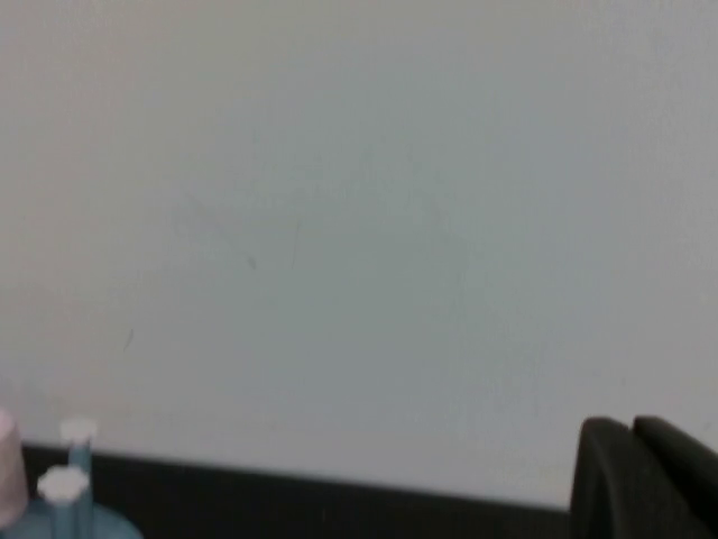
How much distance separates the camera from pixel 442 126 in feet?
1.720

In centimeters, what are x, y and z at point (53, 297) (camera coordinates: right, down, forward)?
(-25.7, 1.7, 59.1)

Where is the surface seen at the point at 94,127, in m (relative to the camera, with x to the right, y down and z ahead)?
(-0.200, -0.118, 0.536)

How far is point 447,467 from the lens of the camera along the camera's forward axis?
0.653 metres

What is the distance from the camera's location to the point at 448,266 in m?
0.568

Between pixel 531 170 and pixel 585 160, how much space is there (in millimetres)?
42

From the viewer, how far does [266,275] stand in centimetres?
57.6

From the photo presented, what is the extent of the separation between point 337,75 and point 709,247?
0.333m

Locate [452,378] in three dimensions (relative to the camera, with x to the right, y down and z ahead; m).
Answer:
(0.093, 0.092, 0.613)

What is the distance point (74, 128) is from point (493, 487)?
494 mm

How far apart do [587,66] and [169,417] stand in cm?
46.6

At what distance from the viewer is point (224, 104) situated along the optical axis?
526 millimetres

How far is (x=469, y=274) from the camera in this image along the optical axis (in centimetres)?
57.1

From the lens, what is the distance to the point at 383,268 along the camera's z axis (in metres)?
0.570

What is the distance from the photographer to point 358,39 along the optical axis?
50.4cm

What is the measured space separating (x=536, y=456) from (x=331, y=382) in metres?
0.209

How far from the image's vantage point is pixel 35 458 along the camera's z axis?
0.634 metres

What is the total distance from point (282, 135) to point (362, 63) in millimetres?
82
